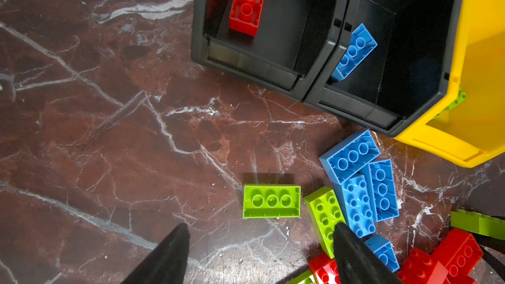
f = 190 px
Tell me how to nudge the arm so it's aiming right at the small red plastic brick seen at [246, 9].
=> left 16 mm, up 99 mm
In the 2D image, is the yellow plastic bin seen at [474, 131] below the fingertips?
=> nope
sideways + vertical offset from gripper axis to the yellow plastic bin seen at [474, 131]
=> right 269 mm, down 27 mm
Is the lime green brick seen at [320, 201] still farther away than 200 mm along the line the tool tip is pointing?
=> nope
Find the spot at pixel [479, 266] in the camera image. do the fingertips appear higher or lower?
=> higher
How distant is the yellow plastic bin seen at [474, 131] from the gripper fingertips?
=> 309 mm
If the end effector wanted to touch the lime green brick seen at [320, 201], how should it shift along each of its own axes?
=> right 66 mm, down 80 mm, forward 93 mm
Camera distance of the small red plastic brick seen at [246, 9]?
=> 208 mm
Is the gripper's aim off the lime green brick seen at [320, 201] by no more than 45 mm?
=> nope
